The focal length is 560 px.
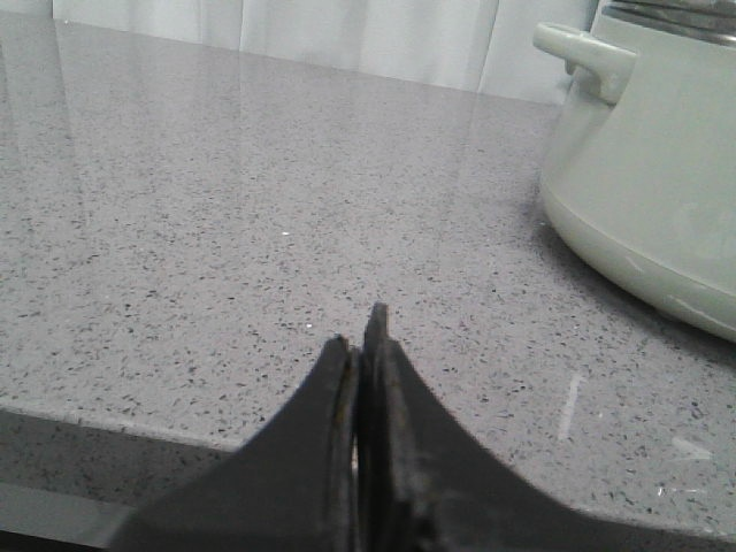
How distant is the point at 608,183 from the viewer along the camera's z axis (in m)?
0.28

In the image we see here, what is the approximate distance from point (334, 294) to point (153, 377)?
0.304 feet

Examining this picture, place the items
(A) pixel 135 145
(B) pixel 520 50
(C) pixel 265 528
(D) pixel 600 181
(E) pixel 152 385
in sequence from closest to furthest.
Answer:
(C) pixel 265 528, (E) pixel 152 385, (D) pixel 600 181, (A) pixel 135 145, (B) pixel 520 50

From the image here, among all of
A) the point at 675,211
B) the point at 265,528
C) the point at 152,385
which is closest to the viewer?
the point at 265,528

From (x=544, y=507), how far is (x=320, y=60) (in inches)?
30.00

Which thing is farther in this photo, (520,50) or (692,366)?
(520,50)

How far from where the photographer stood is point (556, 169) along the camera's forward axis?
1.087 ft

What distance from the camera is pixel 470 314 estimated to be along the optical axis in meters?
0.27

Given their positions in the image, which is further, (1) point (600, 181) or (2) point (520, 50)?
(2) point (520, 50)

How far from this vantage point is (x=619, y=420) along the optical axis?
221 millimetres

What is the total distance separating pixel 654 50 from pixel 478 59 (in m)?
0.50

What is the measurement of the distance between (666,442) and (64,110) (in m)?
0.47

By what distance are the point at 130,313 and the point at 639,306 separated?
0.25m

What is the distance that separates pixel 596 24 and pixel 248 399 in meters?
0.27

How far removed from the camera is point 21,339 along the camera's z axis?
8.48 inches

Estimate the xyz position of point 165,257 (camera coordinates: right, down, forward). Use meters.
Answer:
(-0.101, 0.003, 0.281)

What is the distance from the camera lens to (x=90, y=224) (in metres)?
0.30

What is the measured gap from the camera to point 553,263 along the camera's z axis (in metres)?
0.34

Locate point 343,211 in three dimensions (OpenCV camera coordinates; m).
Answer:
(-0.016, -0.025, 0.360)

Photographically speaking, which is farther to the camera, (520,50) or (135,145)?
(520,50)

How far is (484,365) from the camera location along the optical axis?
240mm

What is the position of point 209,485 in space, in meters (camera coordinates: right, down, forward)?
(-0.018, 0.026, 0.064)

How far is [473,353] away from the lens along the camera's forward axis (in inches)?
9.70
